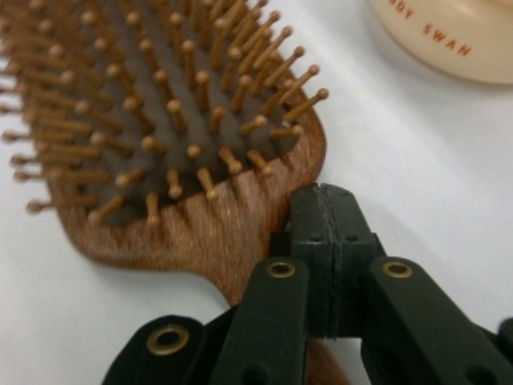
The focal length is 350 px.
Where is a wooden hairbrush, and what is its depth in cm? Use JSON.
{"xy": [164, 108], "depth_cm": 9.7}
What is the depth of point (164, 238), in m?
0.09
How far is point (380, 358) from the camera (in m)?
0.07
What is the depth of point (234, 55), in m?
0.10
